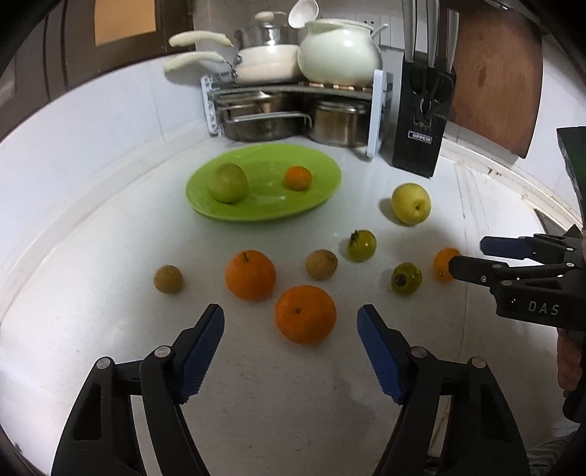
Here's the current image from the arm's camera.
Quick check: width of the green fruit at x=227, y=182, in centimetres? 5 centimetres.
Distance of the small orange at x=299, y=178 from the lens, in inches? 11 inches.
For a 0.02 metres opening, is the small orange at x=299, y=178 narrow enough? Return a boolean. False
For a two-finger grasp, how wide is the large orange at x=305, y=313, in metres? 0.04 metres.
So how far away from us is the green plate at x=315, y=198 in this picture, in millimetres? 258 millimetres.
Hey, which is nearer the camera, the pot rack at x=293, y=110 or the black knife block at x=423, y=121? The black knife block.
